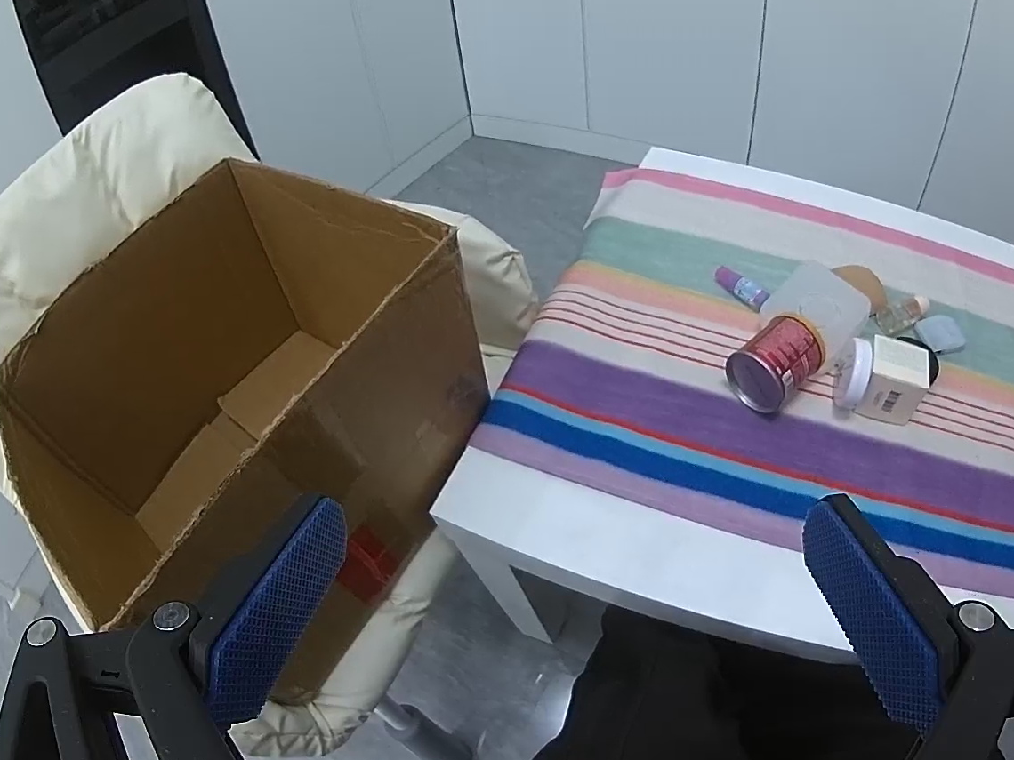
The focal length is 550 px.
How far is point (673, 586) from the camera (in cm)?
32.6
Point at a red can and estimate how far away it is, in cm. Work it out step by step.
Location: (782, 353)
Endpoints: (751, 338), (799, 386)
Apparent span = √((799 - 751)² + (386 - 338)²) = 68 px
Physical span ≈ 5.1 cm
Distance from the camera = focal length × physical span / apparent span = 550 × 5.1 / 68 = 41.2 cm
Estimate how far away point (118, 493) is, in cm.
36.3
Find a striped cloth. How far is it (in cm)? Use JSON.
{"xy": [614, 397], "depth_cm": 42.8}
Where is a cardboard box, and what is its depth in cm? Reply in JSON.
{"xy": [277, 340], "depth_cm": 52.2}
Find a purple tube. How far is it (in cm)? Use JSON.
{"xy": [733, 281], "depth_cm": 49.4}
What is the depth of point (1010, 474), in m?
0.344
